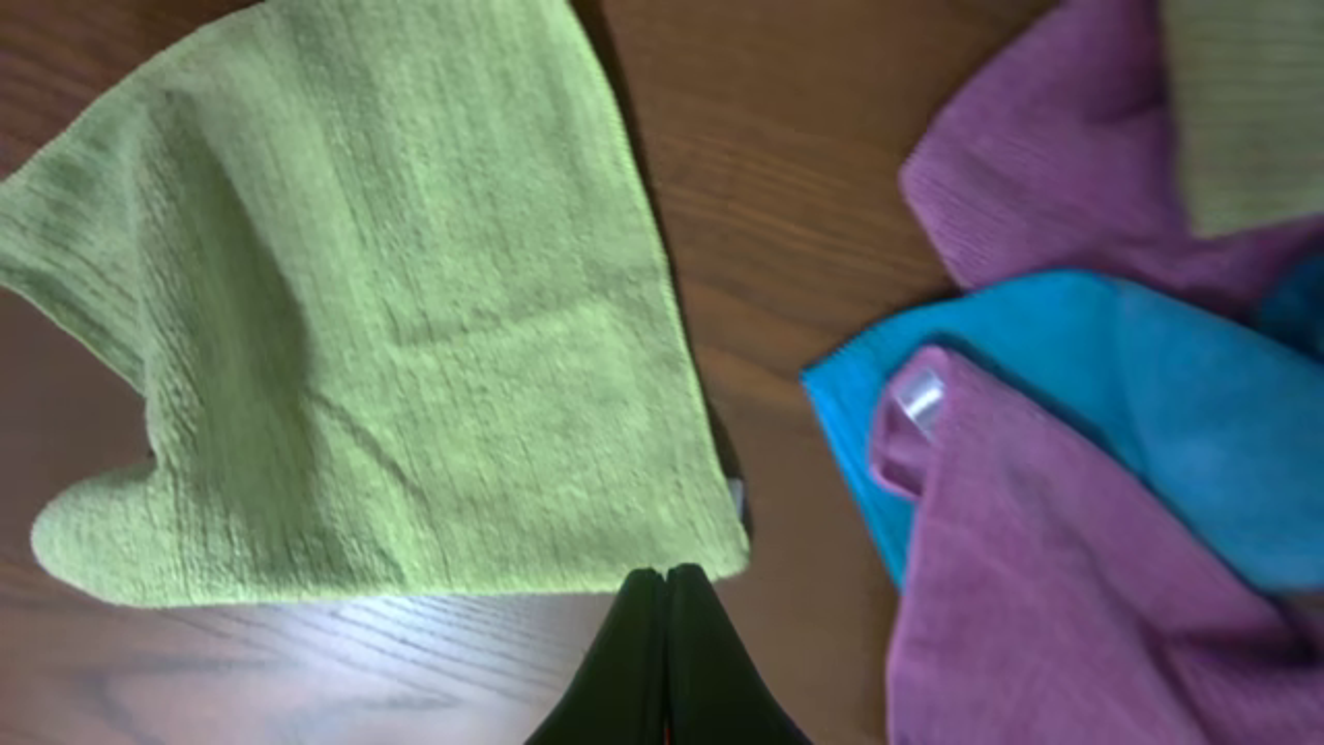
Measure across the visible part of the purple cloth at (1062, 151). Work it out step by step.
True size ≈ 12.1 cm
Edges: (994, 61), (1171, 293)
Size in pixels = √((1171 - 994)² + (293 - 61)²) = 292 px
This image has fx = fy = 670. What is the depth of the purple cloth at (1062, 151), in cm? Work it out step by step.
Depth = focal length · true size / size in pixels = 670 · 12.1 / 292 = 27.8 cm
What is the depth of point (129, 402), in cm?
30.5
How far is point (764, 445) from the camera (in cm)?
30.9
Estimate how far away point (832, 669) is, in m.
0.327
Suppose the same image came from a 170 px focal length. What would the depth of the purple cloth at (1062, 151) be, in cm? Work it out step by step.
Depth = focal length · true size / size in pixels = 170 · 12.1 / 292 = 7.0 cm
